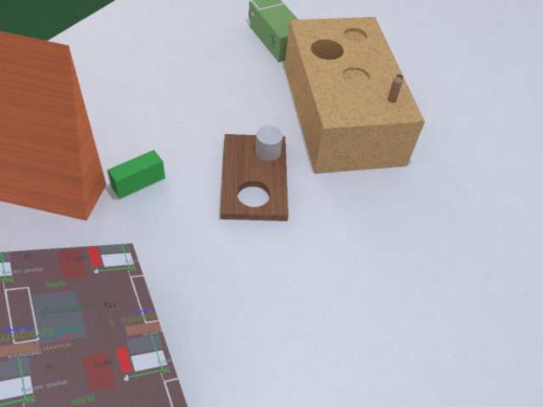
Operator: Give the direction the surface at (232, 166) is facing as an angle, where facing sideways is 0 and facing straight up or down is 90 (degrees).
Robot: about 90°
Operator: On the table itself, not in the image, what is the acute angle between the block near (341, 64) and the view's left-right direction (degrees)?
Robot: about 81°
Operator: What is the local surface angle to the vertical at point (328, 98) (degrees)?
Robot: about 90°
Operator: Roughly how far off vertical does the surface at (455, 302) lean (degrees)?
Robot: about 90°
